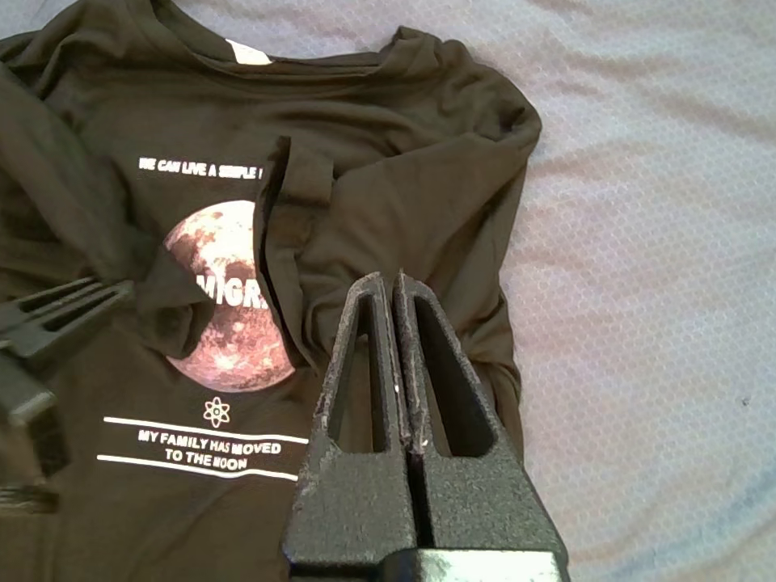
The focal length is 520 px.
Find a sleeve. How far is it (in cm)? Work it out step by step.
Position in the image: (413, 215)
Edge pixels: (262, 244), (502, 259)
Size in pixels = √((502 − 262)² + (259 − 244)²) = 240 px
Real size ≈ 16.7 cm
Distance from the camera = focal length × real size ÷ size in pixels = 520 × 16.7 ÷ 240 = 36.2 cm
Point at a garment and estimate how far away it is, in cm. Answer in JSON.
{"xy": [201, 175], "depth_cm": 37.8}
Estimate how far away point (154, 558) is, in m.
0.362
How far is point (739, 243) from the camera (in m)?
0.376
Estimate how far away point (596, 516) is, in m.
0.362
